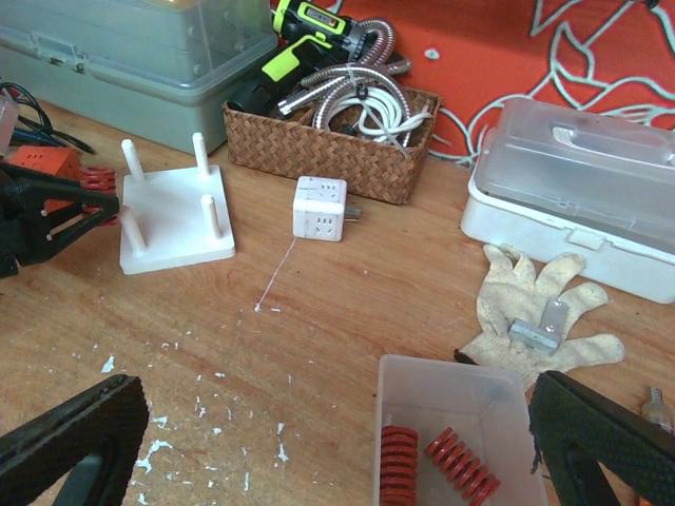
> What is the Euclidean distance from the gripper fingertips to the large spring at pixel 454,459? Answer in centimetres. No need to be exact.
Around 26 cm
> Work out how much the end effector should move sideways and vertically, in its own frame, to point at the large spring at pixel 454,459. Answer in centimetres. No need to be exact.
9 cm to the right; 20 cm down
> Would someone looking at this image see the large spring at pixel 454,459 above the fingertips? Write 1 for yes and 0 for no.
0
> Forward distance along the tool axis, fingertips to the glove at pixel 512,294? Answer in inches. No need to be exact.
Around 12 in
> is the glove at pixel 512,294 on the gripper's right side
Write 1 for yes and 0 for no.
1
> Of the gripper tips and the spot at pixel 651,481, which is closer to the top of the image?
The gripper tips
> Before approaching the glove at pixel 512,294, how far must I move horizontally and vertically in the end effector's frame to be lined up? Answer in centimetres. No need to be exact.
19 cm to the right; 17 cm down
